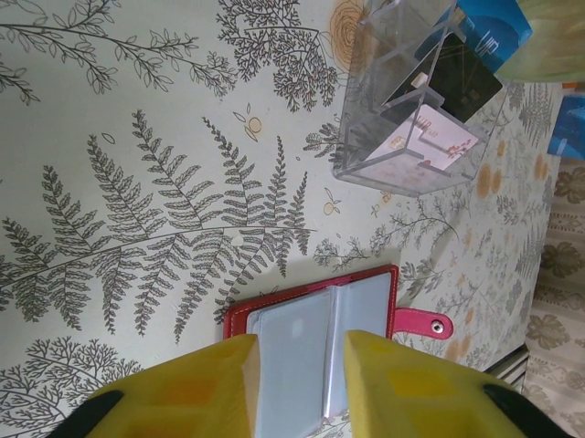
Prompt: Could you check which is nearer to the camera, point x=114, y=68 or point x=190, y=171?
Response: point x=114, y=68

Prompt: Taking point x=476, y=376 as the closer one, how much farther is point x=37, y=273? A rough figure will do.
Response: approximately 2 inches

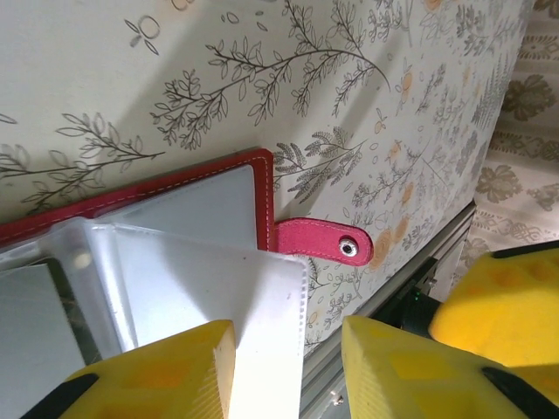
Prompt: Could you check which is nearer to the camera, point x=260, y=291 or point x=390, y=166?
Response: point x=260, y=291

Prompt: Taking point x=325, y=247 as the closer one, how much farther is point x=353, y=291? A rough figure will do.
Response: approximately 4 inches

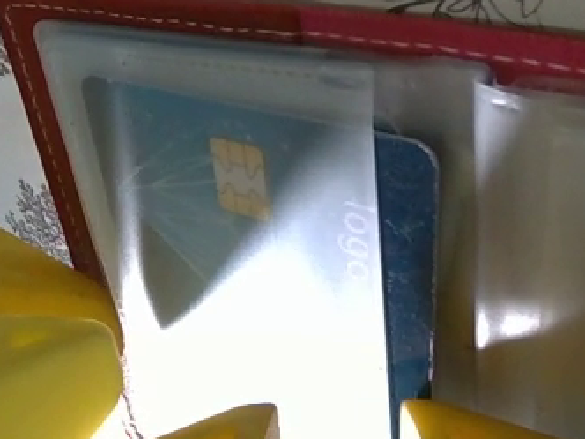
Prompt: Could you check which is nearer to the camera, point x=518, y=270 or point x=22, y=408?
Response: point x=518, y=270

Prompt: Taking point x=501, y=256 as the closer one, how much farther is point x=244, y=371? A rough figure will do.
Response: approximately 2 inches

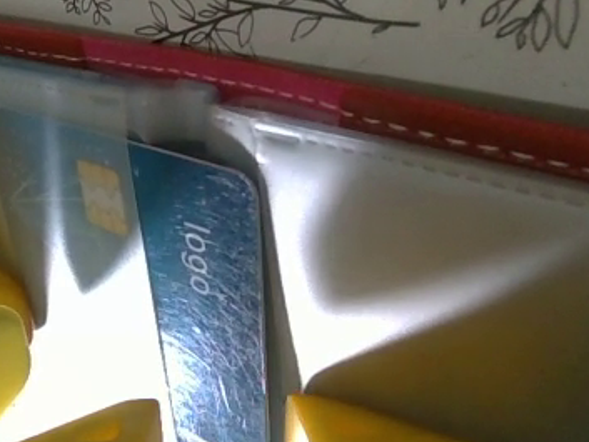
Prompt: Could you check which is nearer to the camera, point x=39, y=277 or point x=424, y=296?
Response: point x=424, y=296

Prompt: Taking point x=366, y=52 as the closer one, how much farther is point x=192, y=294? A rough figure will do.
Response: approximately 1 inch

